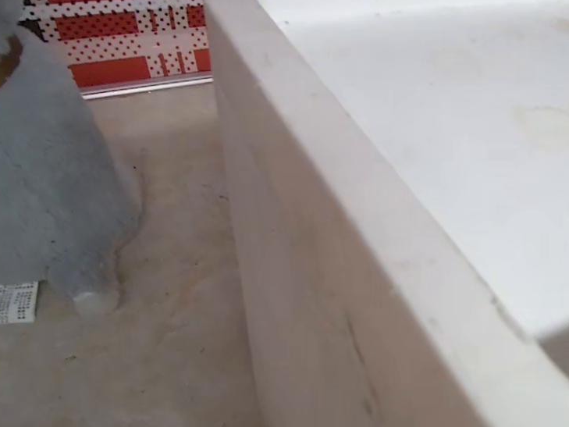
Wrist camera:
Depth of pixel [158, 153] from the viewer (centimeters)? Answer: 53.5
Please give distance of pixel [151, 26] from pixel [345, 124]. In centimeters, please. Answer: 55.4
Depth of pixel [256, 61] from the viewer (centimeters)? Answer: 13.9
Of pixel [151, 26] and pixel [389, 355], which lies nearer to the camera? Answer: pixel [389, 355]
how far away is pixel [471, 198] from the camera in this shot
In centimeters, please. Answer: 13.1
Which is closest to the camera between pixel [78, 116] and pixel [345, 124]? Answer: pixel [345, 124]
